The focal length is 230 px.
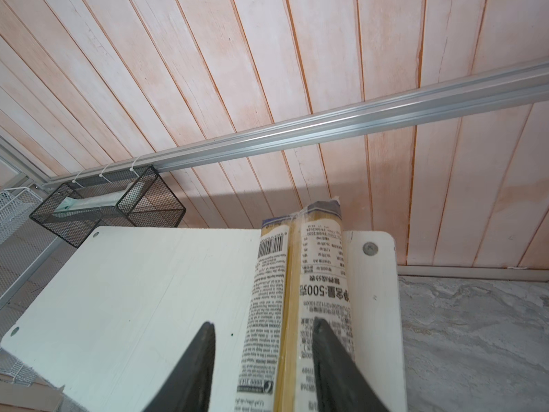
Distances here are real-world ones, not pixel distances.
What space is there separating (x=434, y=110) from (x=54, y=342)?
537 millimetres

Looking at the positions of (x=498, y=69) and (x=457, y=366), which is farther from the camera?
(x=457, y=366)

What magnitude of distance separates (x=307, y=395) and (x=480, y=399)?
42.5 cm

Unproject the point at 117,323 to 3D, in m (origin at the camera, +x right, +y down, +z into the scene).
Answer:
(-0.183, 0.128, 0.258)

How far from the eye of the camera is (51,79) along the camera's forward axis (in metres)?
0.411

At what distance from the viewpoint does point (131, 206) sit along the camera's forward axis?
15.91 inches

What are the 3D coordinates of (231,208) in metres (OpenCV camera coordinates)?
(-0.112, 0.006, 0.575)

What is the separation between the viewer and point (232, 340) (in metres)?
0.203

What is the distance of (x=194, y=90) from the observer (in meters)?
0.379

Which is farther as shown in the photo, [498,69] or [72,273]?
[72,273]

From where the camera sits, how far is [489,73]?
0.895 ft

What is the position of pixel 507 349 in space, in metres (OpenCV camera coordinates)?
(0.385, 0.222, 0.412)

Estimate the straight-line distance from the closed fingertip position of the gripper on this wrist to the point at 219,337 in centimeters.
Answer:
13.8

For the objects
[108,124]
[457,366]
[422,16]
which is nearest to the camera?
[422,16]

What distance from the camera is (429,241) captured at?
0.500m

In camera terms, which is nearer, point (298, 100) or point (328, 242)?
point (328, 242)

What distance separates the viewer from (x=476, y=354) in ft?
1.373

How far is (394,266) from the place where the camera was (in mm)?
200

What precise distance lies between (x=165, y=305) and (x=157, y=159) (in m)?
0.296

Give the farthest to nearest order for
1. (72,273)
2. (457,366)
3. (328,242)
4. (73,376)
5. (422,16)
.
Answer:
(457,366) > (72,273) > (422,16) > (73,376) > (328,242)

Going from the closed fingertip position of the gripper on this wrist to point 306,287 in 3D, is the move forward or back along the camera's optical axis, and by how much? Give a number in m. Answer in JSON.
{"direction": "forward", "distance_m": 0.085}

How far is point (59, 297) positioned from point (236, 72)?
414 mm

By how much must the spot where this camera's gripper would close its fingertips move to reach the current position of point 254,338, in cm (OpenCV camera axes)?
(-0.8, 4.3, 7.7)

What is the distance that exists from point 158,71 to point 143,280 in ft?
1.024

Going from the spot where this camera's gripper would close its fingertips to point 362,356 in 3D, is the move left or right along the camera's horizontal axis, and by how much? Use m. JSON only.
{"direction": "right", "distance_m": 0.068}

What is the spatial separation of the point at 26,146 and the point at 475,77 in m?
0.928

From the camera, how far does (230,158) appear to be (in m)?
0.399
